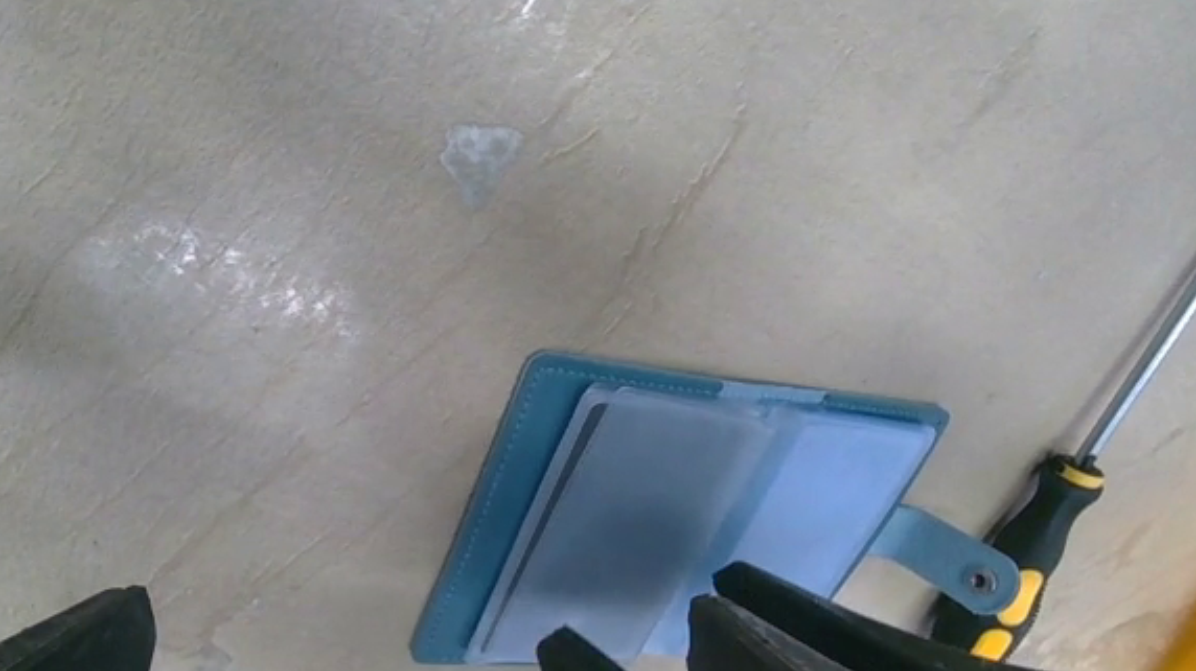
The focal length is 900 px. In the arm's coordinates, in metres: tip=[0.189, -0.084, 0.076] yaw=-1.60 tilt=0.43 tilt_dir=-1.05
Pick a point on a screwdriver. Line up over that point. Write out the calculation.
Screwdriver: at (1031, 536)
Going straight down, the gripper lands at: (313, 401)
Gap right in the picture ≈ 0.258 m
Gap up in the picture ≈ -0.108 m
Picture right, in the arm's axes = (cos(yaw), sin(yaw)) = (cos(-1.60), sin(-1.60)) = (-0.029, -1.000)
Picture up, in the arm's axes = (-sin(yaw), cos(yaw)) = (1.000, -0.029)
Move = gap right × picture right + gap up × picture up = 0.258 × (-0.029, -1.000) + (-0.108) × (1.000, -0.029) = (-0.115, -0.255) m
Target = tip + move = (0.189, -0.084) + (-0.115, -0.255) = (0.074, -0.339) m
Distance to move = √((-0.115)² + (-0.255)²) = 0.280 m
Lined up already (within 0.02 m)? 0.280 ≥ 0.02, so no
